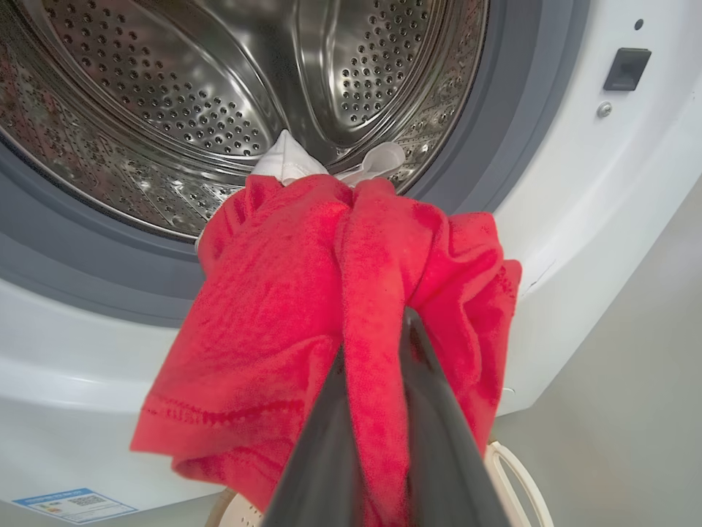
What's the distance between the point at (81, 224) and the drum at (184, 110)? Roughly is fine. Roughly 0.32 meters
Give the depth of the drum at (184, 110) relative to the camera. Roughly is fine. Roughly 0.50 meters
Tell me the distance from the viewpoint to the point at (1, 310). Roughly is fine. Roughly 0.21 meters
Can you see whether the point at (81, 224) or the point at (60, 98) is farther from the camera? The point at (60, 98)
does the point at (159, 113) exceed 0.8 meters in distance from the camera
(Y/N) N
How far away does the point at (132, 493) sit from the point where this was shot? Roughly is fine. Roughly 0.38 meters
whats closer to the camera the point at (372, 23) or the point at (581, 80) The point at (581, 80)
